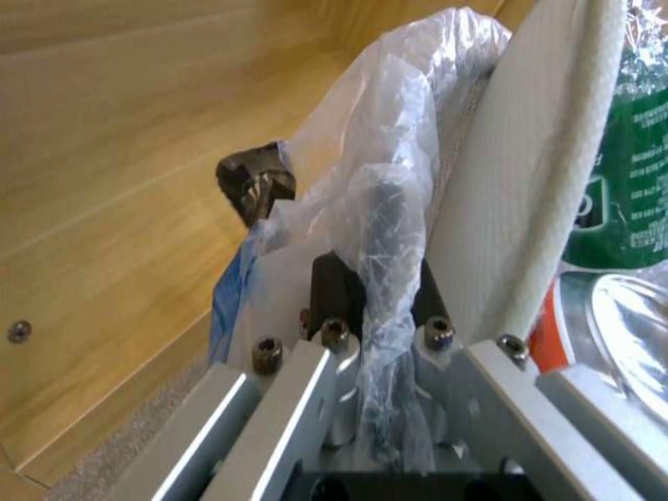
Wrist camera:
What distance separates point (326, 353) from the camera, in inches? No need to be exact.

3 in.

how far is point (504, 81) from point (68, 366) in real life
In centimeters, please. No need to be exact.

33 cm.

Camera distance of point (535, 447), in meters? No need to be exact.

0.07 m.

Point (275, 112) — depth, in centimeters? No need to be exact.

47 cm.

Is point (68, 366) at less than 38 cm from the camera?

Yes.

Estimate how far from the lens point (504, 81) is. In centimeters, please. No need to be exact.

14 cm.

